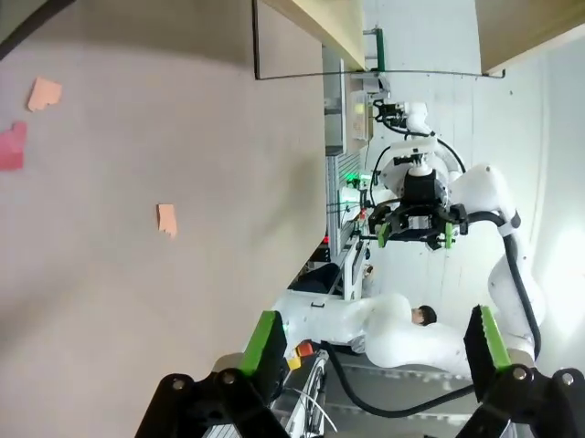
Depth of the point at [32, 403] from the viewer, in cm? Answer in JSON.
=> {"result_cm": 18.6}
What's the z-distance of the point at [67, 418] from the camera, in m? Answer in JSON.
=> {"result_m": 0.224}
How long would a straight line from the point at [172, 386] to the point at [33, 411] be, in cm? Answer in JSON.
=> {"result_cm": 22.1}
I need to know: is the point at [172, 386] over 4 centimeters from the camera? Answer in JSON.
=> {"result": true}
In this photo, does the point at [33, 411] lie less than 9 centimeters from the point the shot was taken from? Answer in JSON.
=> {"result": false}
